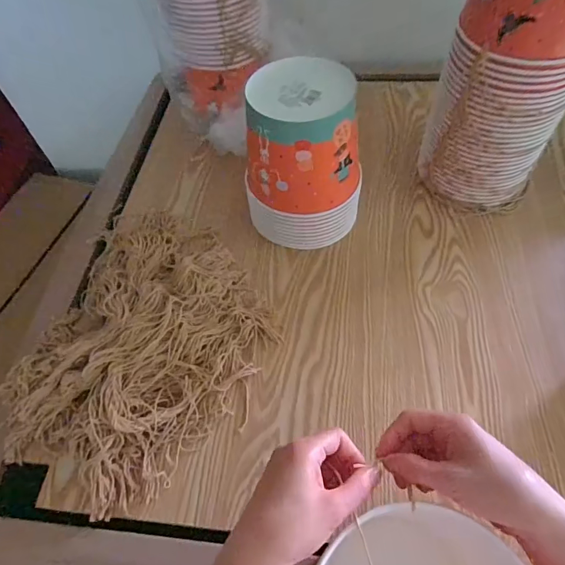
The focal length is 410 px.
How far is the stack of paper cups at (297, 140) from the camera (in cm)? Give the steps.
Endpoints: (304, 56), (303, 249)
True span: about 26.1 cm
Span in pixels = sqrt((304 - 303)^2 + (249 - 56)^2) = 193 px
Depth = focal length * true span / span in pixels = 410 * 26.1 / 193 = 55.4 cm
